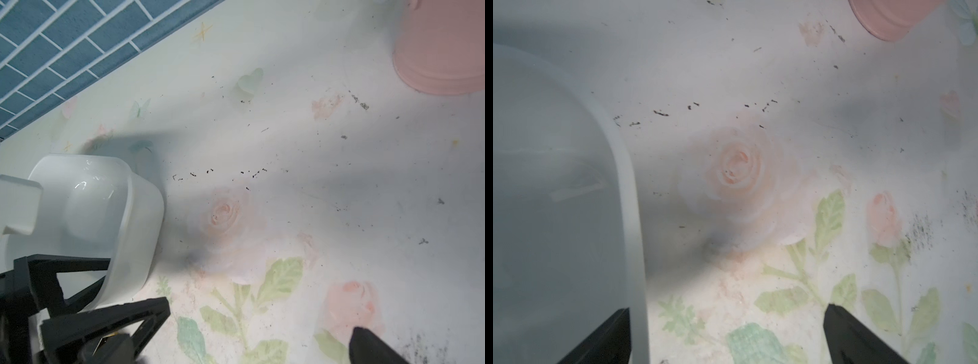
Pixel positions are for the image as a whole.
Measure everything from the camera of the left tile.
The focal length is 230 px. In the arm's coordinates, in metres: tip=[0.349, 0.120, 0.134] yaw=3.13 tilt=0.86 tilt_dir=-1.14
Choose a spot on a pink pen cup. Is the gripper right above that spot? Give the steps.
Pink pen cup: pixel (455, 53)
Going straight down, the gripper lands at: (299, 310)
Offset right in the picture ≈ 0.133 m
Offset up in the picture ≈ 0.176 m
Picture right, in the arm's axes = (cos(yaw), sin(yaw)) = (cos(3.13), sin(3.13)) = (-1.000, 0.012)
Picture up, in the arm's axes = (-sin(yaw), cos(yaw)) = (-0.012, -1.000)
Move = offset right × picture right + offset up × picture up = 0.133 × (-1.000, 0.012) + 0.176 × (-0.012, -1.000) = (-0.135, -0.174) m
New position = tip + move = (0.349, 0.120) + (-0.135, -0.174) = (0.214, -0.054) m
Length of the move = √((-0.135)² + (-0.174)²) = 0.220 m
Lined up (within 0.02 m)? 0.220 ≥ 0.02, so no
